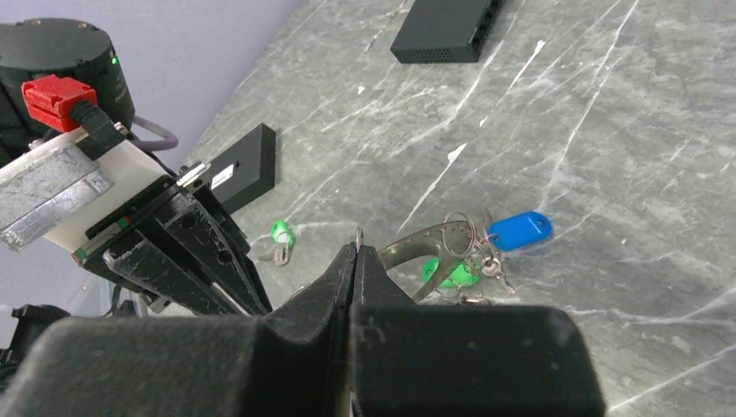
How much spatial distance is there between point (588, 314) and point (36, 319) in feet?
1.84

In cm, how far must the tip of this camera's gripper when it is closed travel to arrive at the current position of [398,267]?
17.8

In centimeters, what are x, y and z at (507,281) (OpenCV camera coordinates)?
(9.4, 5.2, 26.5)

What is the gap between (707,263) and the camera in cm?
20.6

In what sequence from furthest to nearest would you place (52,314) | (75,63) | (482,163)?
1. (52,314)
2. (482,163)
3. (75,63)

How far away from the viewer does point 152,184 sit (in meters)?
0.20

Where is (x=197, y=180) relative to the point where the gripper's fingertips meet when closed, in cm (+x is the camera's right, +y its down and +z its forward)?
(-9.6, -3.4, 6.5)

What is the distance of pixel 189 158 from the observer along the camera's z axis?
0.69m

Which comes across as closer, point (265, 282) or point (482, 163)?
point (482, 163)

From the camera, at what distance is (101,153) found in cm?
15.5

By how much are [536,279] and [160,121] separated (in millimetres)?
667

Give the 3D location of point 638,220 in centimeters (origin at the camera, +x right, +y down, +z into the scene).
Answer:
(16.5, 0.8, 23.3)

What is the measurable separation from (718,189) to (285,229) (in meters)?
0.37

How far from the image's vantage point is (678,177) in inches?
9.04

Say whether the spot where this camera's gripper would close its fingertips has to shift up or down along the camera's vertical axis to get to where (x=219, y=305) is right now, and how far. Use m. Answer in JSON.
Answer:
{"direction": "down", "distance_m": 0.041}

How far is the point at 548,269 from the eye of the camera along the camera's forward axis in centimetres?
25.3

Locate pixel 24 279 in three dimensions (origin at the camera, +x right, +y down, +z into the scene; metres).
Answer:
(-0.626, 0.129, 0.666)

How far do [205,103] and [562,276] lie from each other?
66.4 cm

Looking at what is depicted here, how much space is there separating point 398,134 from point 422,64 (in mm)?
88

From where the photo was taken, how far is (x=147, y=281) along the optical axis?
0.20m

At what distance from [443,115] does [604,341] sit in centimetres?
23.2

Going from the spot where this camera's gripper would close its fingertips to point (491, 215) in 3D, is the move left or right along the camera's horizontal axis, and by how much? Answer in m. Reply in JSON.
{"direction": "right", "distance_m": 0.097}

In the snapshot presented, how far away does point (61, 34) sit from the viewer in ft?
0.66

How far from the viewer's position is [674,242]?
21.8cm

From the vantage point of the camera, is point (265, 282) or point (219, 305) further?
point (265, 282)

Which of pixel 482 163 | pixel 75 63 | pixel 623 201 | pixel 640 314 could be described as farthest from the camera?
pixel 482 163

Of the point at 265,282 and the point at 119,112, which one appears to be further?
the point at 265,282
